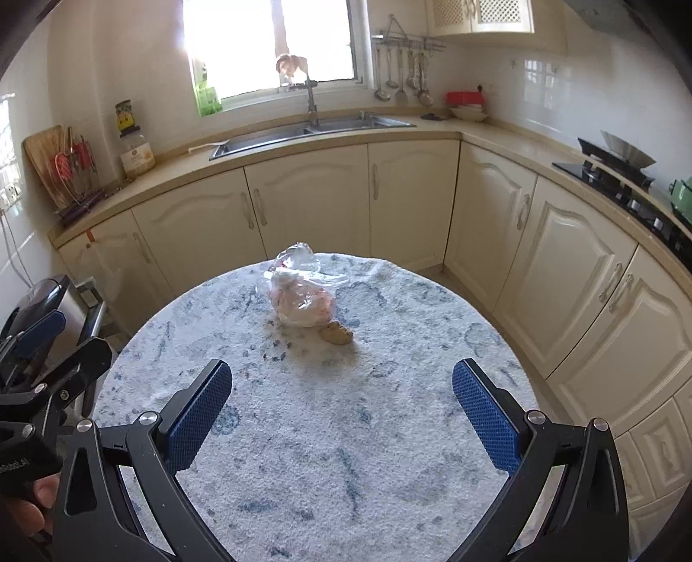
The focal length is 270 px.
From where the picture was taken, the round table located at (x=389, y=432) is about 21.6 centimeters away.
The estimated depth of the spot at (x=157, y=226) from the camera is 73.0 centimeters.
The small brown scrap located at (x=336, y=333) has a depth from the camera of 29.3 centimeters.
